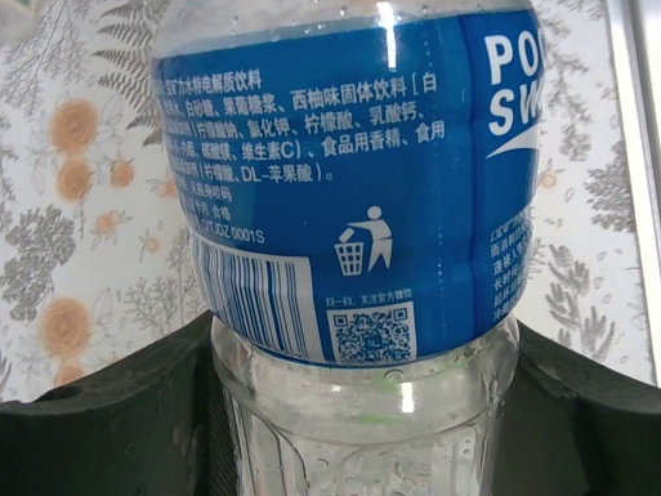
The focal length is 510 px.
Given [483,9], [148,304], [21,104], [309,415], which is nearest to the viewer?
[483,9]

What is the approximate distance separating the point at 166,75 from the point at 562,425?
73mm

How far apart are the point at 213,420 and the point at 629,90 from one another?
301mm

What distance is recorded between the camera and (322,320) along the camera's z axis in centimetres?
6.8

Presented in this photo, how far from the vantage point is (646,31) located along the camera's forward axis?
0.288 m

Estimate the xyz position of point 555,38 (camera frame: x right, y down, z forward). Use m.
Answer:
(0.139, -0.130, 0.300)

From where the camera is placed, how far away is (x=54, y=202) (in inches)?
14.88

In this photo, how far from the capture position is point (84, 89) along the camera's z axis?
380 millimetres

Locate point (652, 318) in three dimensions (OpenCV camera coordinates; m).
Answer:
(0.183, 0.040, 0.275)

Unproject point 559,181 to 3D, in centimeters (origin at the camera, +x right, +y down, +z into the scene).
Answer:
(13.7, -4.0, 29.3)

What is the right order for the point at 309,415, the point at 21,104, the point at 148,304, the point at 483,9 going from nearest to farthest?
the point at 483,9 < the point at 309,415 < the point at 148,304 < the point at 21,104

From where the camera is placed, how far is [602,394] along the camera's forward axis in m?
0.072

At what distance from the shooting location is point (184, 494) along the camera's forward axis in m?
0.090

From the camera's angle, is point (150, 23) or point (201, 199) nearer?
point (201, 199)

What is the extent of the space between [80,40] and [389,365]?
0.409m

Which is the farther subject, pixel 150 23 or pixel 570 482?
pixel 150 23

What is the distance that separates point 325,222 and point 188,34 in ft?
0.102

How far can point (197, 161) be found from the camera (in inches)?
2.72

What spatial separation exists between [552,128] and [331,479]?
0.273m

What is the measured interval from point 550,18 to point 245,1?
0.303 meters

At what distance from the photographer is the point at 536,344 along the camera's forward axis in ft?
0.321

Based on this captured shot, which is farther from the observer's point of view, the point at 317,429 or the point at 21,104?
the point at 21,104

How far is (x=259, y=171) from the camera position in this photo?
6.2 centimetres
